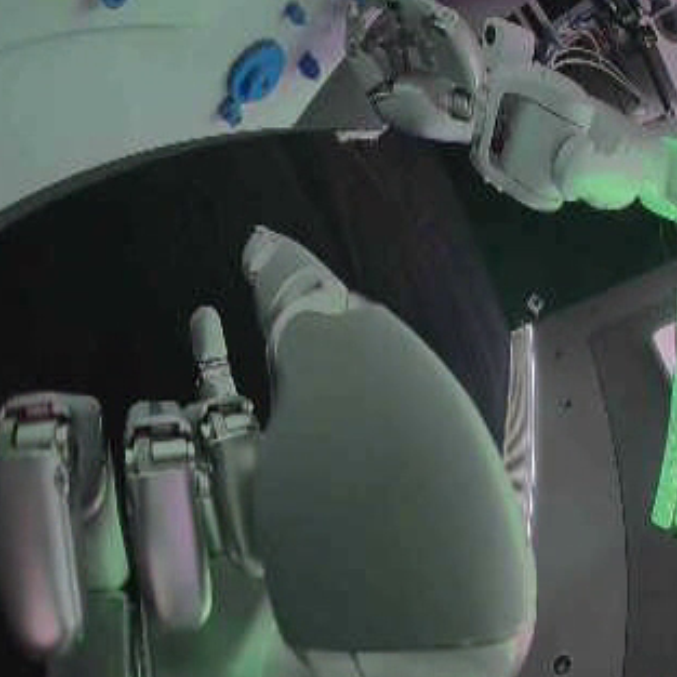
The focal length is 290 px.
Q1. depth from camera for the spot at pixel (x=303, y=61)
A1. About 26.9 centimetres.

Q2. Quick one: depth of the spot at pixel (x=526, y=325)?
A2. About 242.5 centimetres.

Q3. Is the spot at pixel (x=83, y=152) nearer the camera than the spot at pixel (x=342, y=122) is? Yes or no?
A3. Yes.

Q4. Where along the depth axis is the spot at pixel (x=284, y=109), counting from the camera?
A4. About 33.5 centimetres.

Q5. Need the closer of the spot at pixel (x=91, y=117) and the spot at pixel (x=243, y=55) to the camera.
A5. The spot at pixel (x=91, y=117).

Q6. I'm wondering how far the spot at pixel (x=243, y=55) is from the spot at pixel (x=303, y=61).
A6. About 8.8 centimetres.

